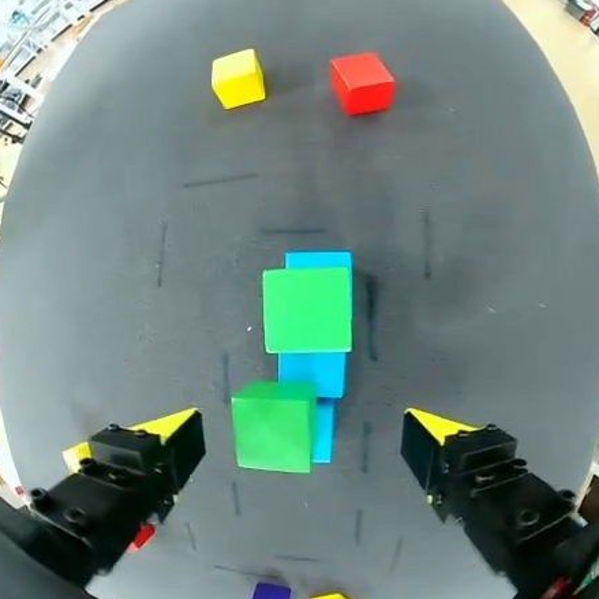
Which object has less sideways clearance from the picture's left border, the yellow cube @ column 236, row 79 or the red cube @ column 363, row 83?
1: the yellow cube
2: the red cube
-> 1
If a robot told to pick up whichever of the red cube @ column 363, row 83 or the yellow cube @ column 236, row 79 is on the right grabbed the wrong one, which did it grab?
1: the red cube
2: the yellow cube
-> 2
